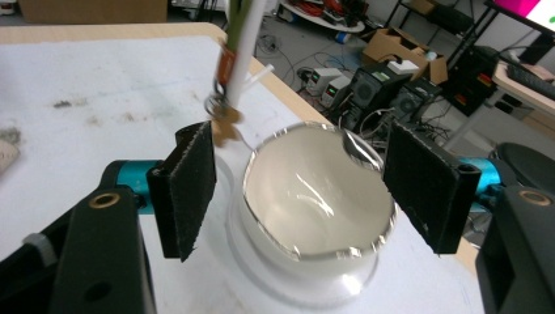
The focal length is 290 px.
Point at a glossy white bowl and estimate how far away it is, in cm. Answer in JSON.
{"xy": [317, 209], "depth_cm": 30.7}
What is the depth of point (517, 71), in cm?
117.4
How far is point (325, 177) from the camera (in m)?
0.295
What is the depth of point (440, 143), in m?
1.854
